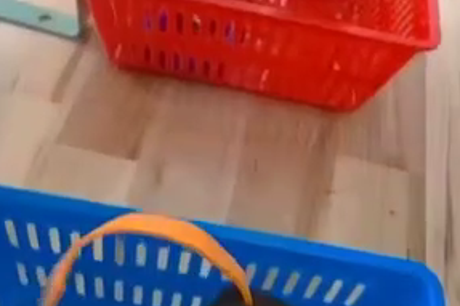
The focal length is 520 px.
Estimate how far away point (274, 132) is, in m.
0.249
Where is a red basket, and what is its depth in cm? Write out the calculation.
Pixel: (281, 18)
Edge pixels: (96, 24), (438, 24)
Span in the image = 438 - 96 = 342 px
Real span: about 14.4 cm
Distance from the camera = focal length * real span / span in the image = 520 * 14.4 / 342 = 21.9 cm
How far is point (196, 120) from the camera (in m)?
0.247
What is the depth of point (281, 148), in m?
0.245
